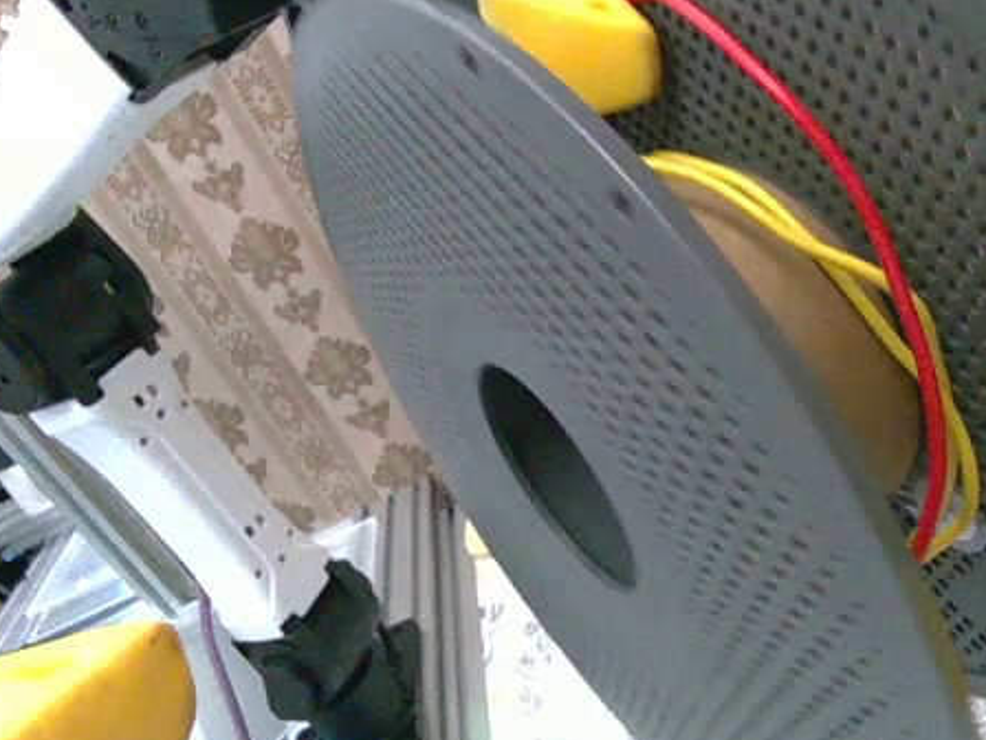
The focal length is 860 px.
(1) If a finger tracing straight across the picture must touch the spool near (623, 468) before the brown core near (800, 313), does it start from the left or right?
Solution: left
(2) If x-coordinates increased from the right edge toward the left edge, would the brown core near (800, 313) have a lower x-coordinate than the spool near (623, 468)?
Solution: yes
